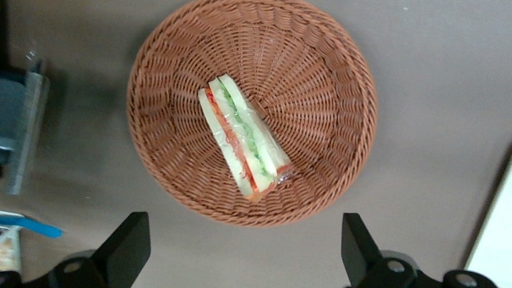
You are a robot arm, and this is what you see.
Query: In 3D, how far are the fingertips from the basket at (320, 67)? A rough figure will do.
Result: About 0.27 metres from the basket.
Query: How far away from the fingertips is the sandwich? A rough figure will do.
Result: 0.19 metres in a straight line.
